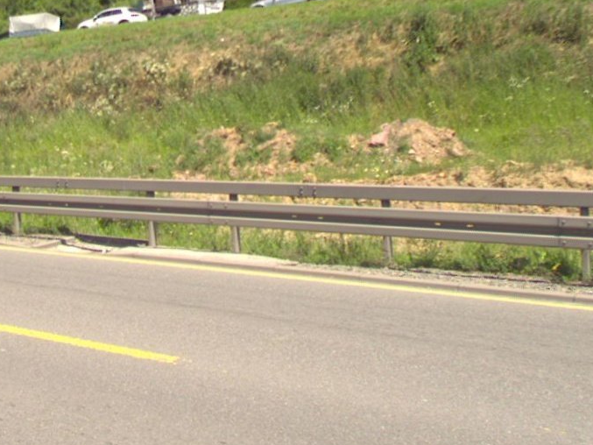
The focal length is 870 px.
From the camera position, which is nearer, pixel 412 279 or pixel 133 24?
pixel 412 279

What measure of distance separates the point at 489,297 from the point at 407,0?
1177 inches

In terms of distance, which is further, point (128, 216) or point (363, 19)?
point (363, 19)

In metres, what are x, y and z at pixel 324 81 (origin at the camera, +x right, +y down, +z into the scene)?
(0.88, -4.63, 30.44)

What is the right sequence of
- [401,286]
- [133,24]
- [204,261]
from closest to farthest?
[401,286], [204,261], [133,24]

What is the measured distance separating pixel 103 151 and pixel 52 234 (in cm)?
1455

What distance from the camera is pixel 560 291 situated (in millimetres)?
9062

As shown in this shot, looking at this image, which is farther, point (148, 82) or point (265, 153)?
point (148, 82)

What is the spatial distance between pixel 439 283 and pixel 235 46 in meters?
28.2

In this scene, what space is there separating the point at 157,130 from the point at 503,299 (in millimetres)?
24218

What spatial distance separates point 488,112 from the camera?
2663cm

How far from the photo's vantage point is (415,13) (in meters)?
32.1

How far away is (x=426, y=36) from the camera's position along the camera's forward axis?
102 feet

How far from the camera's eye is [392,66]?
29.7 m

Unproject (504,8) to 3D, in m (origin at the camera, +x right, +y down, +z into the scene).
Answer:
(7.11, -7.34, 32.66)

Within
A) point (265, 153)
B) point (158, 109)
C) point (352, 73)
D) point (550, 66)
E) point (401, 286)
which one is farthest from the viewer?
point (158, 109)

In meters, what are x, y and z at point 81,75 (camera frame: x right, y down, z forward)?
(-9.12, -6.11, 36.60)

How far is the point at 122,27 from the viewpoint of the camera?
4280 centimetres

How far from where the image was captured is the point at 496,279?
950cm

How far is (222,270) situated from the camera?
10235 millimetres

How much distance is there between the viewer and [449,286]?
9136mm

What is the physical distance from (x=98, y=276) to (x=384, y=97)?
20276 mm

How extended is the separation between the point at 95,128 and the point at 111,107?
2039mm
